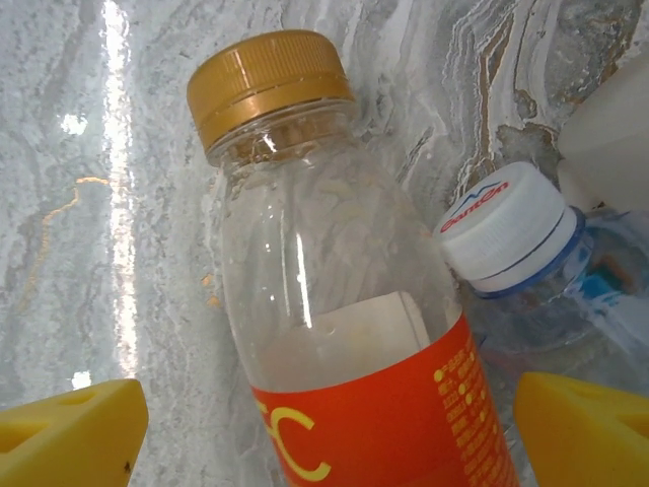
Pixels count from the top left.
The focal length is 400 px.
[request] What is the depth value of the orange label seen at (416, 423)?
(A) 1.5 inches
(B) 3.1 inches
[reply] B
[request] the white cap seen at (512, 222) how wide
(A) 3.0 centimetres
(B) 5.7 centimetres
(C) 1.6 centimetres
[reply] A
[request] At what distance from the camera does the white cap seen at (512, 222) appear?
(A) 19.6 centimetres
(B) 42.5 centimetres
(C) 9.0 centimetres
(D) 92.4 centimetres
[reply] C
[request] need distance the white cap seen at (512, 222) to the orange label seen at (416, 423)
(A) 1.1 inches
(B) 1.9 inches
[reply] B
